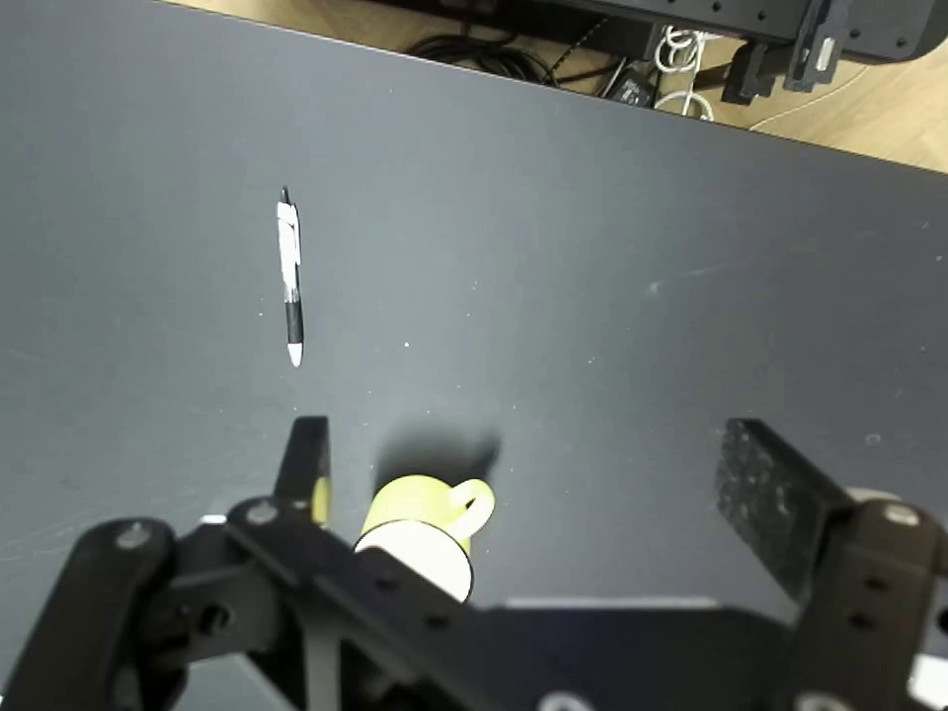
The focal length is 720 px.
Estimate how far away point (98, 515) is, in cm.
67.5
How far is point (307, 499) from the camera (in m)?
0.12
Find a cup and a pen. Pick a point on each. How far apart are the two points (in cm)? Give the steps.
Cup: at (426, 514), depth ≈ 55.7 cm
Pen: at (285, 210), depth ≈ 55.6 cm
Offset in the image plane ≈ 25.7 cm
Depth offset = 55.7 - 55.6 = 0.1 cm
Distance = √(offset in the image plane² + depth offset²) = √(25.7² + 0.1²) = 25.7 cm
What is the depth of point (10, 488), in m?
0.68
